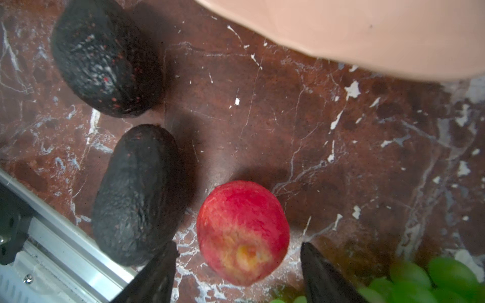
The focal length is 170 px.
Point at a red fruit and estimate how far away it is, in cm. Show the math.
Position in the image: (243, 227)
Edge pixels: (209, 264), (276, 197)
Size in the image = √((276 − 209)² + (264 − 197)²) = 95 px
Physical size ≈ 5.2 cm
Distance from the camera = focal length × physical size ÷ size in the image = 170 × 5.2 ÷ 95 = 9.3 cm
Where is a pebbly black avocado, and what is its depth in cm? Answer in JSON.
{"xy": [140, 203], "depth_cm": 10.2}
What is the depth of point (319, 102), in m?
0.126
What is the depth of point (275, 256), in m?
0.092
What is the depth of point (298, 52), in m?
0.127
